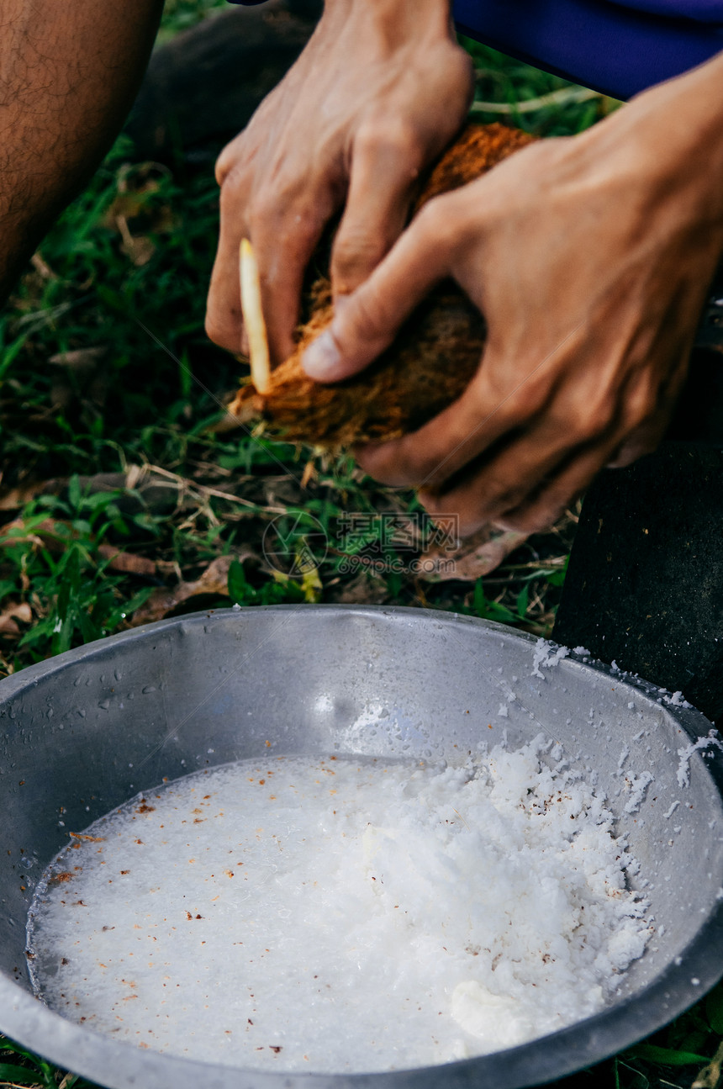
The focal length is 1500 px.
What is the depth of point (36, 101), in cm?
76.1
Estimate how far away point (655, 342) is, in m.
0.54
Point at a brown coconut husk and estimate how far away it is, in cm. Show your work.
Pixel: (413, 351)
Opposite edges: (314, 445), (530, 137)
Span in pixels = √((530 − 314)² + (445 − 137)²) = 376 px
Real span ≈ 14.0 cm
Distance from the camera = focal length × real span ÷ span in pixels = 1500 × 14.0 ÷ 376 = 55.9 cm
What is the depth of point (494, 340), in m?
0.54
